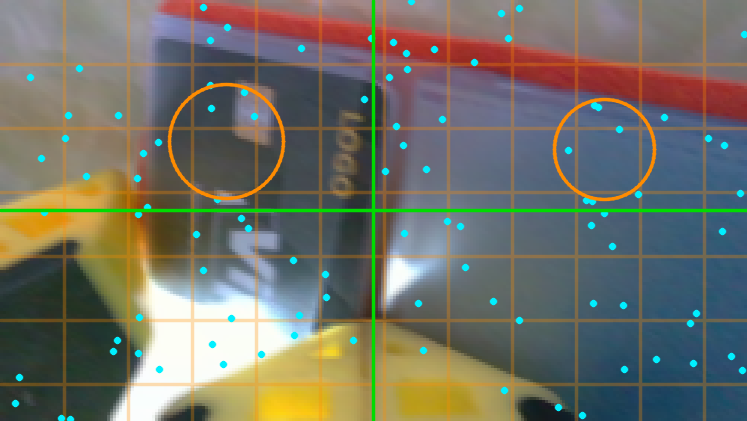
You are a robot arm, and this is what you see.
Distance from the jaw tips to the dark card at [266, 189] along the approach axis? The remaining forward travel before the fingers are even with the dark card at [266, 189] is 1.8 centimeters.
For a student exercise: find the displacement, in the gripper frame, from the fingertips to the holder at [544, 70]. Along the gripper's own axes, the holder at [544, 70] is offset from the fingertips by 2.6 centimeters to the right, 5.2 centimeters up and 0.2 centimeters forward.
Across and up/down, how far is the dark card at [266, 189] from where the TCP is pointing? To line the gripper up with the dark card at [266, 189], it should move 1.9 centimeters to the left and 2.4 centimeters up.
